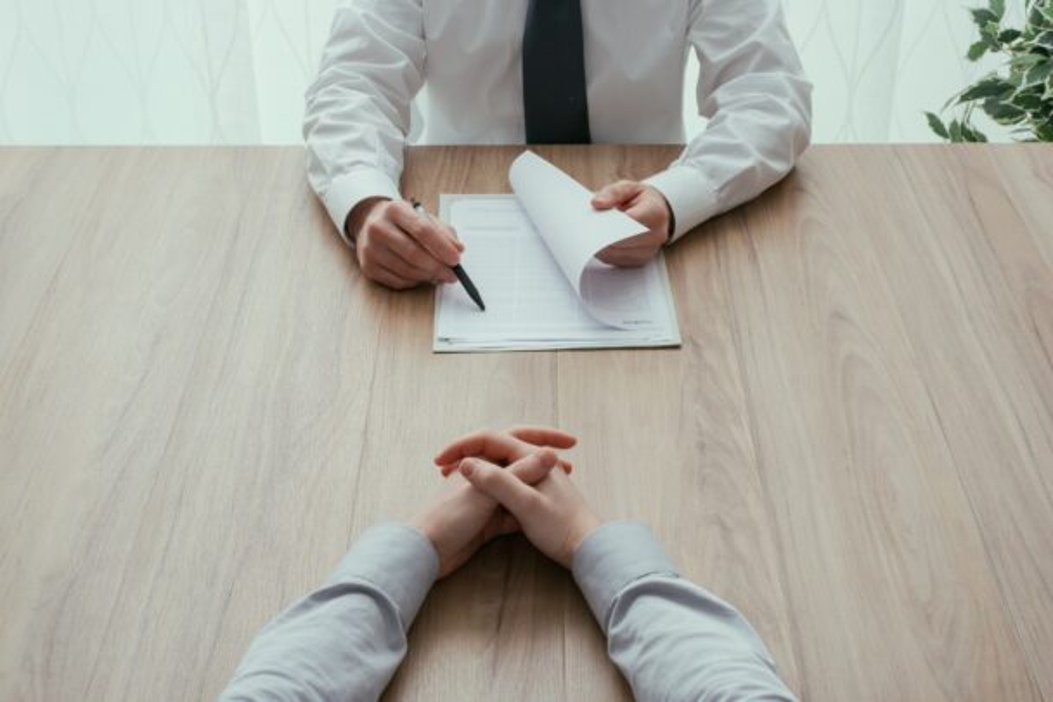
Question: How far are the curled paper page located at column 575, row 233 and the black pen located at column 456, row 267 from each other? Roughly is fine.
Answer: approx. 11 centimeters

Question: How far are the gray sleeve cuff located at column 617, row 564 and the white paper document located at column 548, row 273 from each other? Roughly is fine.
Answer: approx. 38 centimeters

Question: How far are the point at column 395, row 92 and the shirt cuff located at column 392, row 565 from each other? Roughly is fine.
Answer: approx. 64 centimeters

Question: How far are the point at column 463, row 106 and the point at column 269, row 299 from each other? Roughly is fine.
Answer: approx. 43 centimeters

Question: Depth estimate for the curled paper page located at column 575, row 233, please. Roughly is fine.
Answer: approx. 169 centimeters

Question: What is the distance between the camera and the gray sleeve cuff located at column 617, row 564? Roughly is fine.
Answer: approx. 141 centimeters

